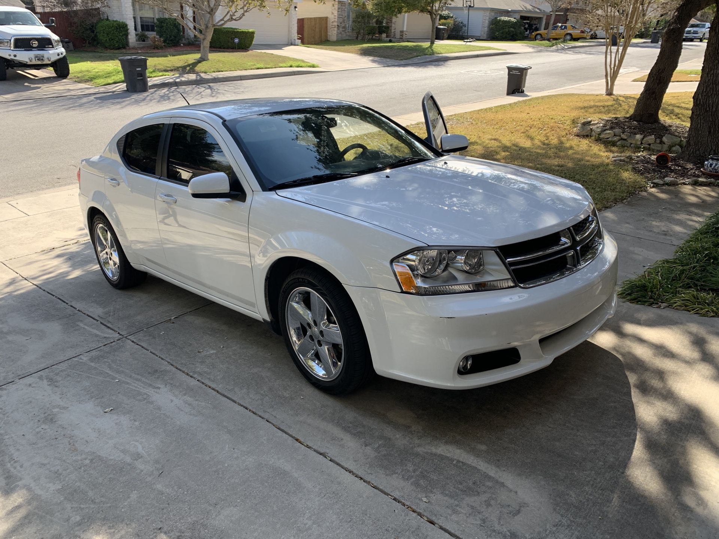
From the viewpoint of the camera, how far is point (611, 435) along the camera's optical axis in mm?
3453

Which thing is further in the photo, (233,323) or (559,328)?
(233,323)

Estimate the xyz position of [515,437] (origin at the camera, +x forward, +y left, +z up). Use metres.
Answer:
(3.48, -0.87, -0.93)

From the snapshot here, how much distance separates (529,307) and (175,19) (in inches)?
1266

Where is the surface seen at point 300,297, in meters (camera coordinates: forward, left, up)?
(3.88, 0.37, -0.17)

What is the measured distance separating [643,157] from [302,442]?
8616mm

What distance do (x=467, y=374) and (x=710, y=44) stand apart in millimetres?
8548

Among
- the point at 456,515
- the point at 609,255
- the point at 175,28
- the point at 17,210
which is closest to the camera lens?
the point at 456,515

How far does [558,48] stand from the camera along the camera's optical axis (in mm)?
42562

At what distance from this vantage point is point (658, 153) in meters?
10.3

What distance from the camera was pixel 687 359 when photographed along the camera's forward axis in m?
4.18

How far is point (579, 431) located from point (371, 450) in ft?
3.86

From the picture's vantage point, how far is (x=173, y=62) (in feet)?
81.2

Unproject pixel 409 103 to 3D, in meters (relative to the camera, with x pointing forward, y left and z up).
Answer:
(17.41, -1.38, 4.64)

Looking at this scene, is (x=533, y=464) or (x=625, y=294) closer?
(x=533, y=464)

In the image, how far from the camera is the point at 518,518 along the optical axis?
289 centimetres

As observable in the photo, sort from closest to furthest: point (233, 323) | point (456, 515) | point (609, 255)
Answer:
1. point (456, 515)
2. point (609, 255)
3. point (233, 323)

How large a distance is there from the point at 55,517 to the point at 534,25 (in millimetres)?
64677

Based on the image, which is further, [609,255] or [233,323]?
[233,323]

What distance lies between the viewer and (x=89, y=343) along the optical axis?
4691 millimetres

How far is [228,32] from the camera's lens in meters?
31.1

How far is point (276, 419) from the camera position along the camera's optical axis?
12.2 ft

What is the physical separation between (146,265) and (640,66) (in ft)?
100
